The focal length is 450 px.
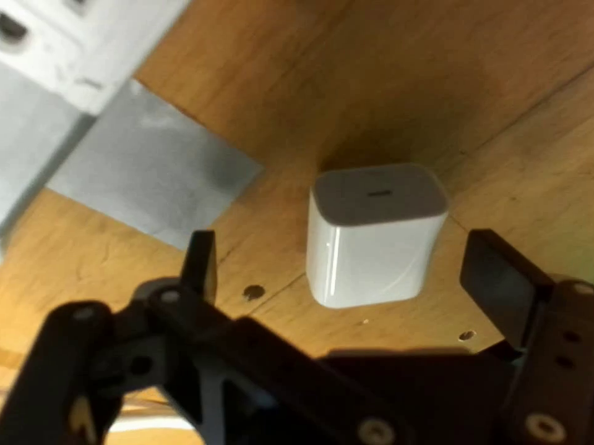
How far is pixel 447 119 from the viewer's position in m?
0.150

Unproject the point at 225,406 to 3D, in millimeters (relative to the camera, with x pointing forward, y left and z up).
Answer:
(99, 16, -41)

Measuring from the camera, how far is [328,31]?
122 millimetres

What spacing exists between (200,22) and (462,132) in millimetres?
92

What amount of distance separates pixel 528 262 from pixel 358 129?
6.6 cm

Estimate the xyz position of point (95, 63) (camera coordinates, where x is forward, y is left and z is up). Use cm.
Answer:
(8.7, 3.9, 3.1)

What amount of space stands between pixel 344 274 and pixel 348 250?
1.1 cm

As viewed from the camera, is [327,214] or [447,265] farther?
[447,265]

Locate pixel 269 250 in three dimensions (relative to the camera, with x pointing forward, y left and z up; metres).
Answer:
(0.177, 0.011, -0.011)

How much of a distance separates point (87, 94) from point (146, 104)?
0.035 m

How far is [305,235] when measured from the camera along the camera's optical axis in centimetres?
17.5

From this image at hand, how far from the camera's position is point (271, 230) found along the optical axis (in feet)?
0.555

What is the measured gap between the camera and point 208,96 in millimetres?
127

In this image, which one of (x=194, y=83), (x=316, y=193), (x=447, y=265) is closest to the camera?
(x=194, y=83)

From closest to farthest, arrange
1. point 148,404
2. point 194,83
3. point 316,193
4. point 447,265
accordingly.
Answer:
point 194,83 < point 316,193 < point 447,265 < point 148,404

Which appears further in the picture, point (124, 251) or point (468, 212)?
point (468, 212)

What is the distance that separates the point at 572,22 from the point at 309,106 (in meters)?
0.078

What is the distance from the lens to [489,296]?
149 millimetres

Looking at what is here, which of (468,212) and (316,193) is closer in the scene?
(316,193)

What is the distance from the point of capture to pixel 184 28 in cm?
11.3

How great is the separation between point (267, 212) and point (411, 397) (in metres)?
0.090

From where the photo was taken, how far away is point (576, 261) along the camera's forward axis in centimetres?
22.4

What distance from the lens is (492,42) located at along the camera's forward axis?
0.440 feet
